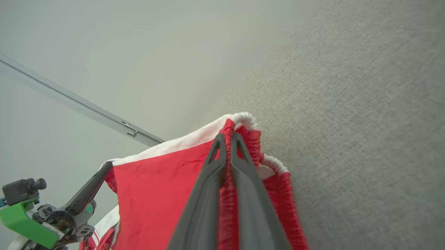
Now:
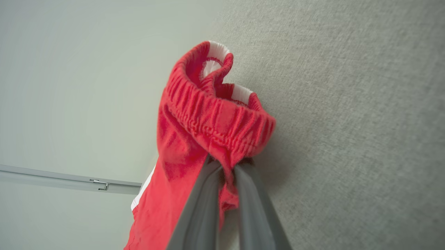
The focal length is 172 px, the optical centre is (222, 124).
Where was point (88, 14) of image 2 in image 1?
out of view
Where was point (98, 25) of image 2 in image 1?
out of view
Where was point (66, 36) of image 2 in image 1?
out of view
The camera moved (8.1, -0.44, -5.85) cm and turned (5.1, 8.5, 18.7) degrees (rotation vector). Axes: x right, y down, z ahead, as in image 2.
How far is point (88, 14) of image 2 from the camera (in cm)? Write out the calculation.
Same point in image 1: out of view, so can't triangulate
Estimated depth ≈ 48.0 cm
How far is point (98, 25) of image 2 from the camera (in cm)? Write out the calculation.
Same point in image 1: out of view, so can't triangulate
Estimated depth ≈ 50.3 cm
